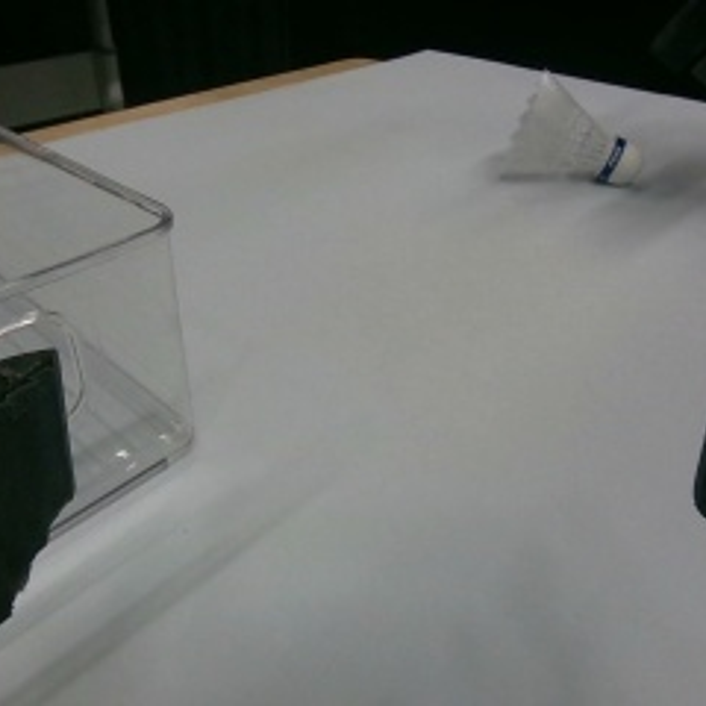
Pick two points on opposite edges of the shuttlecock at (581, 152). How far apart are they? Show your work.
Physical size ≈ 7.6 cm
Edges: (519, 121), (632, 178)
Size in pixels = √((632 − 519)² + (178 − 121)²) = 127 px
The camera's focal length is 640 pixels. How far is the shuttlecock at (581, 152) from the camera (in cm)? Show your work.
Distance from the camera = focal length × physical size ÷ size in pixels = 640 × 7.6 ÷ 127 = 38.3 cm
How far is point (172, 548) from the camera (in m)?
0.17
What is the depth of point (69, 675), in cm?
14.7
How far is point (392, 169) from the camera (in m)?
0.40
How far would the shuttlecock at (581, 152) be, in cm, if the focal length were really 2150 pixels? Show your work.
Distance from the camera = focal length × physical size ÷ size in pixels = 2150 × 7.6 ÷ 127 = 128.7 cm
